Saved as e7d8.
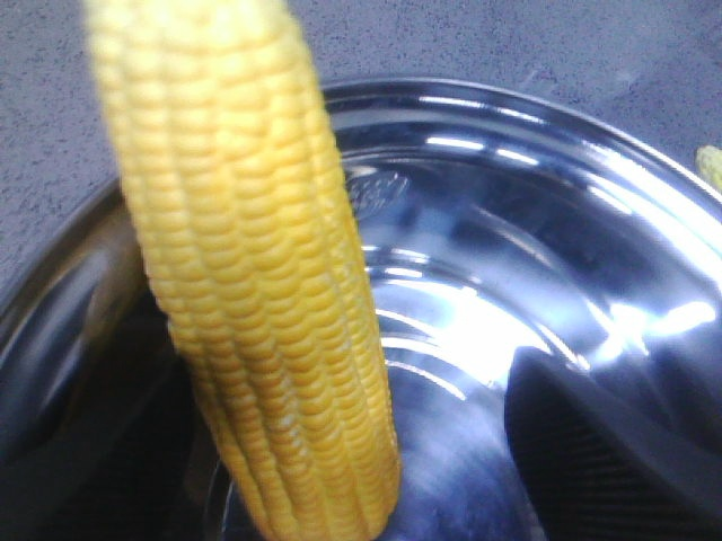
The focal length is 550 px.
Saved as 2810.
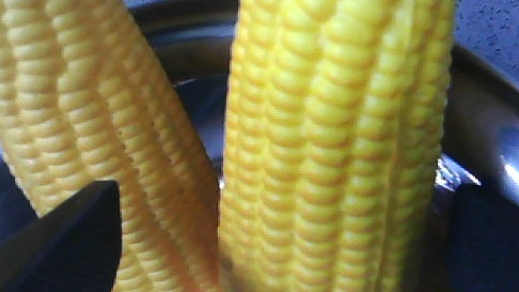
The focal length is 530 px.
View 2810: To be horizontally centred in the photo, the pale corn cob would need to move left.
